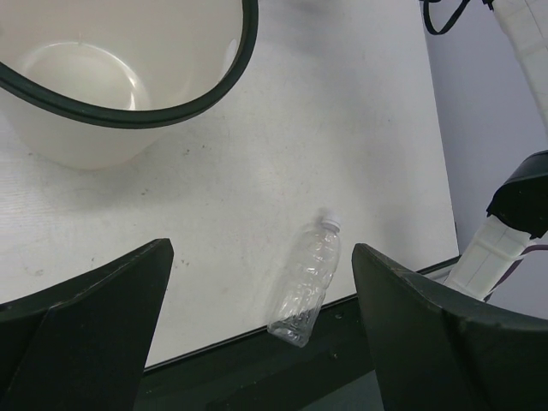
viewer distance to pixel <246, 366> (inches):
18.9
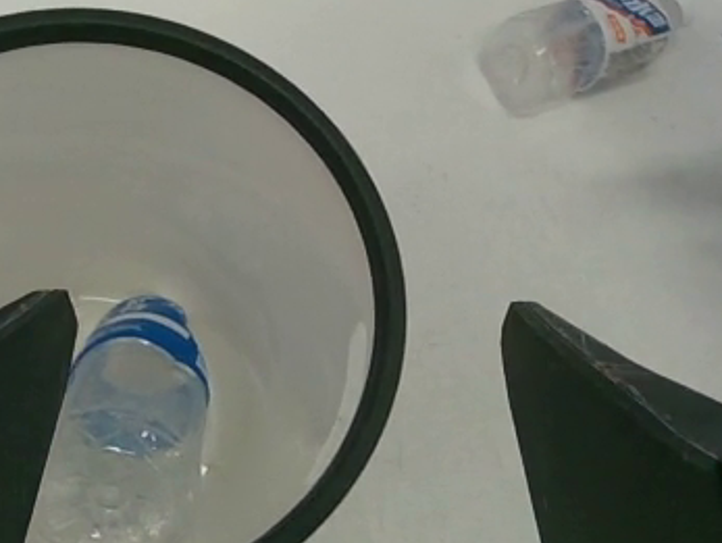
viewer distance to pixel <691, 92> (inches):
28.4
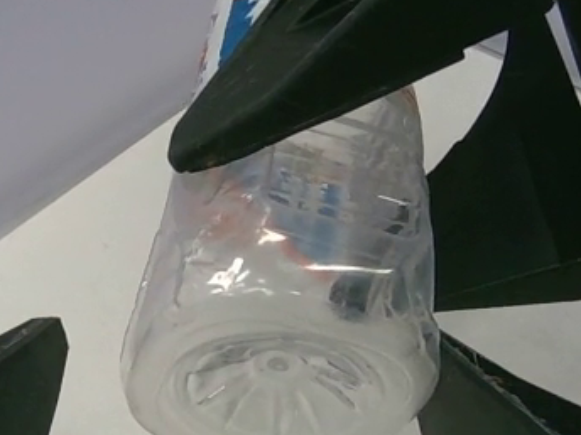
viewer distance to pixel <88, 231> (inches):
25.1
